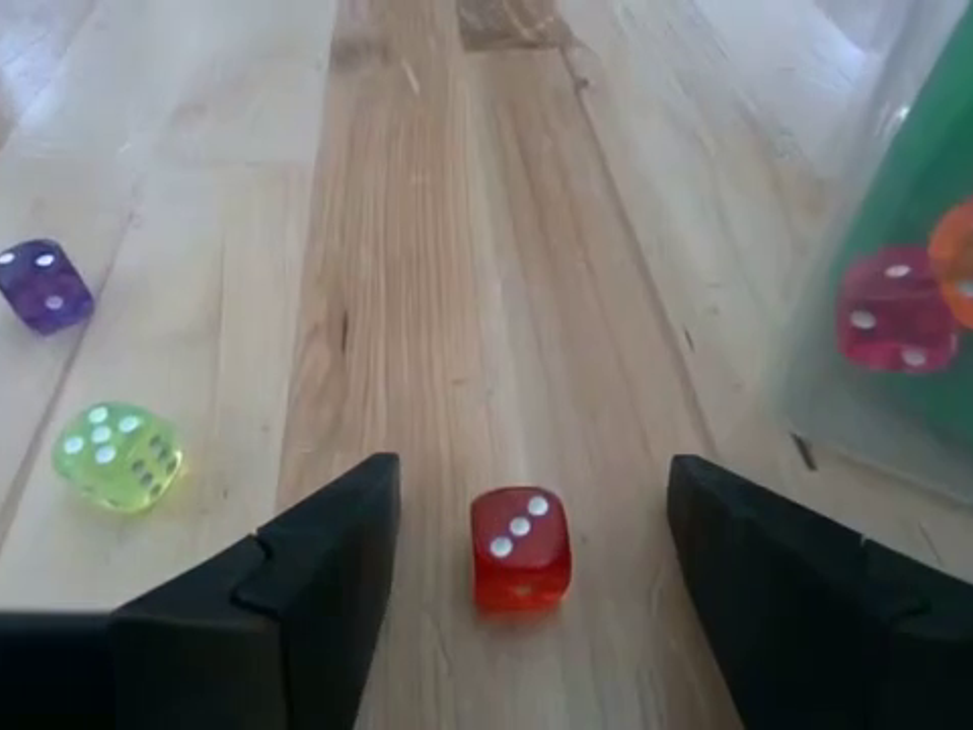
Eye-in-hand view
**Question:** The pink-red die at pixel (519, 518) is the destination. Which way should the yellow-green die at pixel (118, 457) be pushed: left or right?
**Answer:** Right.

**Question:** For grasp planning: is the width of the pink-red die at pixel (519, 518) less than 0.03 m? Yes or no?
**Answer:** Yes.

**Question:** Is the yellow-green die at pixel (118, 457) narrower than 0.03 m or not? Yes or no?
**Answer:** Yes.

